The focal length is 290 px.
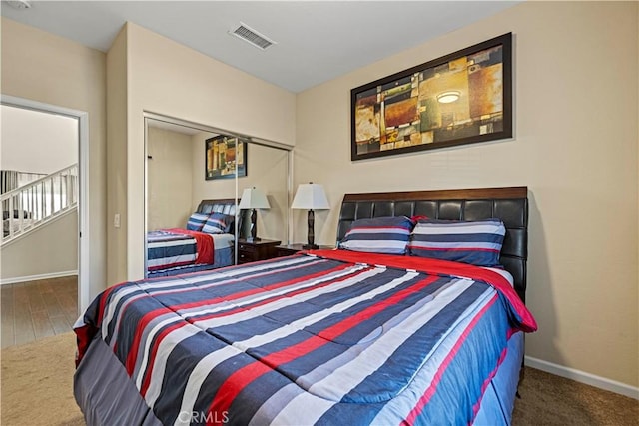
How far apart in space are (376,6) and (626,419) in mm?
3186

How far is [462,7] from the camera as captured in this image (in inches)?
91.1

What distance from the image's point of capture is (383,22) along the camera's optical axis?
98.6 inches

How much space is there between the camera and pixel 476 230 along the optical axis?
211 centimetres

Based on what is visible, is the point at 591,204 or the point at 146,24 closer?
the point at 591,204

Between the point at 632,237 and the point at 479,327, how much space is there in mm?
1550

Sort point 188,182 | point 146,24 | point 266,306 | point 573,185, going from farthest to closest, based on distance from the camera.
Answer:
point 188,182, point 146,24, point 573,185, point 266,306

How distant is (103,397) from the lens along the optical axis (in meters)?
1.32

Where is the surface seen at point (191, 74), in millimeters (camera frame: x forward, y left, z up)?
(2936, 1301, 1402)

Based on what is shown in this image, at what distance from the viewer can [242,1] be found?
2.28 meters

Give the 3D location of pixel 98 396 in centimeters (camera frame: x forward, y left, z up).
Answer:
(135, 103, -86)

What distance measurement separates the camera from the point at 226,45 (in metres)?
2.88

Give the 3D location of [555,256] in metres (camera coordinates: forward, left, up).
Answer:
(2.13, -1.74, -0.32)

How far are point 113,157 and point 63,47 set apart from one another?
111 centimetres

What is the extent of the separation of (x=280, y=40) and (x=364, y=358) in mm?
2898

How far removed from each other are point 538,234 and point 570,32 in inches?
57.8

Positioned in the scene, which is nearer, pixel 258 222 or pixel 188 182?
pixel 188 182

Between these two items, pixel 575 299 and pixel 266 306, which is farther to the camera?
pixel 575 299

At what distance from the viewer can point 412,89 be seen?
2.83 m

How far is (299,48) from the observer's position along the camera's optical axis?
292 centimetres

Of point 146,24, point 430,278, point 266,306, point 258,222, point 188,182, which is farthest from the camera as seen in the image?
point 258,222

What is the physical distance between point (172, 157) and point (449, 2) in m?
2.82

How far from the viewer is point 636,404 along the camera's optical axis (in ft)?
5.88
